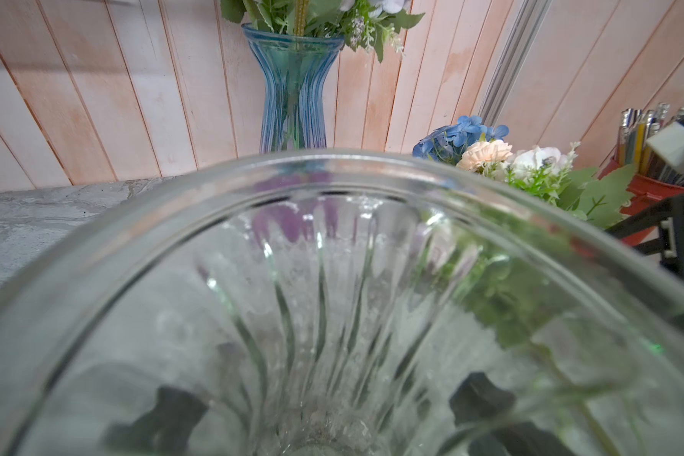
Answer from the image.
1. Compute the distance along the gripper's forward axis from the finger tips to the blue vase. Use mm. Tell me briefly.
213 millimetres or so.
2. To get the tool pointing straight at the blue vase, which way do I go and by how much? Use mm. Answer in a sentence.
The offset is 32 millimetres left and 116 millimetres up.
